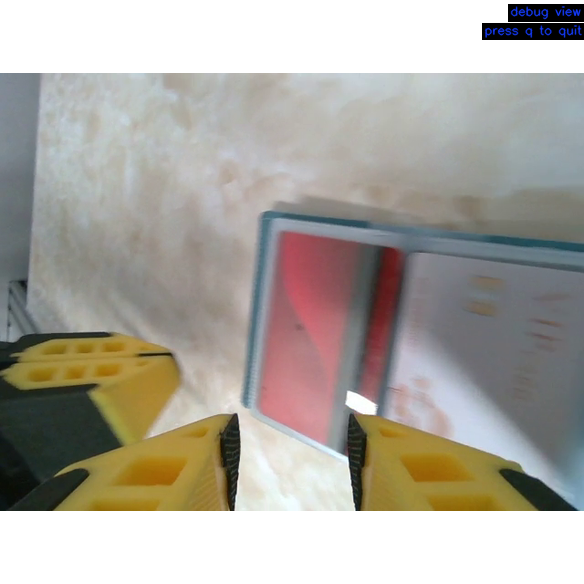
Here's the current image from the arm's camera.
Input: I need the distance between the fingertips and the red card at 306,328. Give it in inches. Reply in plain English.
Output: 2.5 inches.
